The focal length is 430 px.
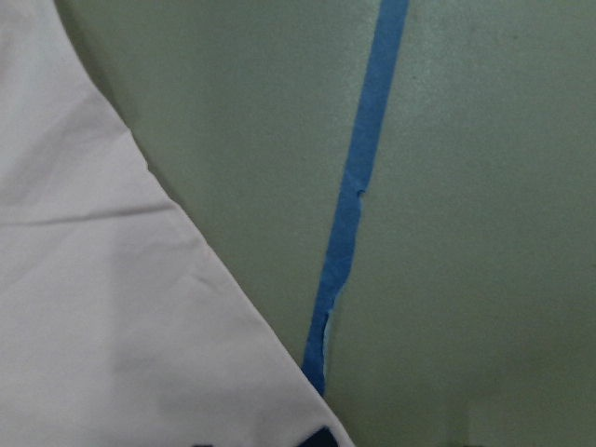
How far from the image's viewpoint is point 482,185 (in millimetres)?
154

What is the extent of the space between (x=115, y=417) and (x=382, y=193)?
0.125 m

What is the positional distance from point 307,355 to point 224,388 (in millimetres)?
32

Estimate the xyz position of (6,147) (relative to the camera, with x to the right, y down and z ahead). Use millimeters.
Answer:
(-109, -28, 160)

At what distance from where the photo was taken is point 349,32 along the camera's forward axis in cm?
15.8

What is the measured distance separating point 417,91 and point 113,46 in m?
0.114

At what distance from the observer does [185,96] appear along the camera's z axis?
0.523 feet

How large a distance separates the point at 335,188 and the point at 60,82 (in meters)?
0.110

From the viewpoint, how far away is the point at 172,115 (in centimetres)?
15.9

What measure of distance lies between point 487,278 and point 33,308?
164mm

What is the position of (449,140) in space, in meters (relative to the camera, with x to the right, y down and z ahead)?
(0.054, -0.030, 0.155)

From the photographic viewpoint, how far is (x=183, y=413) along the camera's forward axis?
153mm

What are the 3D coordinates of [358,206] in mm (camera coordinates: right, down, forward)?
(21, -6, 155)

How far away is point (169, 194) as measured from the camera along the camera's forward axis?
0.158 meters

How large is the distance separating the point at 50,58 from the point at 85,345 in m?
0.108

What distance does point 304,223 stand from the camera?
155 mm

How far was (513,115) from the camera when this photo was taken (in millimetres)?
155

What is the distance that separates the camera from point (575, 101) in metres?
0.154
